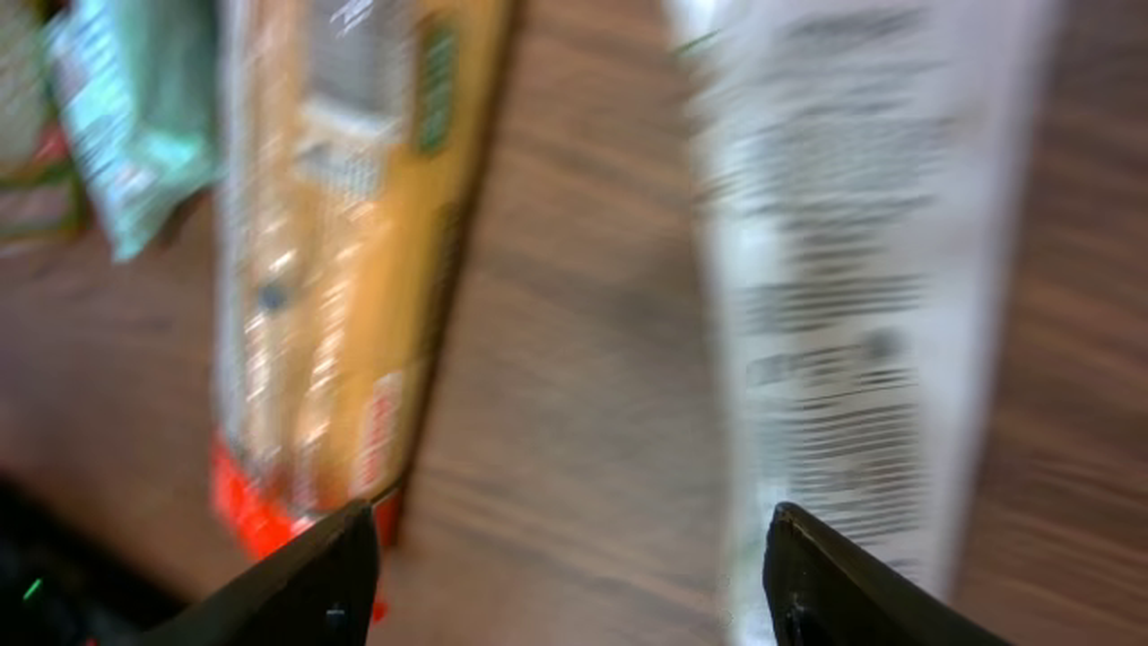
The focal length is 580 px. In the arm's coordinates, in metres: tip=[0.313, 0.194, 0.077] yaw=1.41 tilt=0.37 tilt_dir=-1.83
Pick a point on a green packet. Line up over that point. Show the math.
Green packet: at (130, 45)
Where the gripper would land: (678, 334)
Gap right in the image ≈ -0.132 m
Gap up in the image ≈ 0.077 m
Image right, in the arm's axes = (cos(yaw), sin(yaw)) = (cos(1.41), sin(1.41)) = (0.160, 0.987)
Image up, in the arm's axes = (-sin(yaw), cos(yaw)) = (-0.987, 0.160)
Move = gap right × image right + gap up × image up = -0.132 × (0.160, 0.987) + 0.077 × (-0.987, 0.160) = (-0.097, -0.118) m
New position = tip + move = (0.313, 0.194) + (-0.097, -0.118) = (0.216, 0.076) m
Length of the move = √((-0.097)² + (-0.118)²) = 0.153 m
Lined up to begin with (within 0.02 m)? 0.153 ≥ 0.02, so no
